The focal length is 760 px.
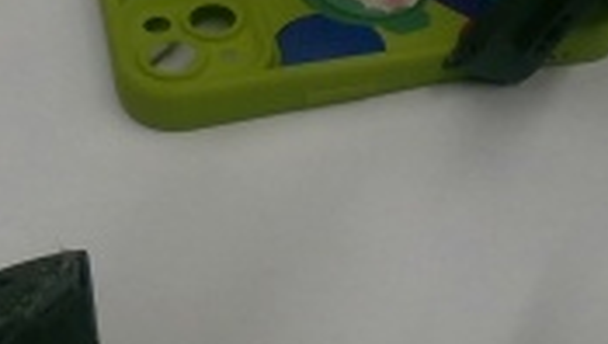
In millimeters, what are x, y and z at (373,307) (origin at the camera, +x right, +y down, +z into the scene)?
(16, 31, 169)

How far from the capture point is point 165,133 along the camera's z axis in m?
0.200

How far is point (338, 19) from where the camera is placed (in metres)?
0.214

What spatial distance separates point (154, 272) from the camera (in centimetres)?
17.4

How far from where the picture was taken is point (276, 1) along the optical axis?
0.219 m

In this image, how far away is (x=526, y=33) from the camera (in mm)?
192

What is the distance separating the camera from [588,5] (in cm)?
18.7

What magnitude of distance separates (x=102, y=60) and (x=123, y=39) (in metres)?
0.015

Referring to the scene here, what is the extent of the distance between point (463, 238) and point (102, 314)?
8.5 cm

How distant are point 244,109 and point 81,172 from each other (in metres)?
0.043

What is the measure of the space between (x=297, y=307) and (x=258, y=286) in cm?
1.0

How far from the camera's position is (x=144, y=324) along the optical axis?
0.165 meters

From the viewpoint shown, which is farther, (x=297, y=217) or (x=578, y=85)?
(x=578, y=85)

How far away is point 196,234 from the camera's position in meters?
0.181

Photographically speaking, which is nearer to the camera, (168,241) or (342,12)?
(168,241)

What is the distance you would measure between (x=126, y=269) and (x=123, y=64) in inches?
2.18

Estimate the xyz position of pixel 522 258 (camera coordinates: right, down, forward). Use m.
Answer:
(0.053, 0.021, 0.178)

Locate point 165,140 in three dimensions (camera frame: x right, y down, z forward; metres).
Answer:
(-0.034, -0.008, 0.199)

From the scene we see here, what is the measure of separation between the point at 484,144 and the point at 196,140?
76 mm

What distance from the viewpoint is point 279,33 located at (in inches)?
8.27
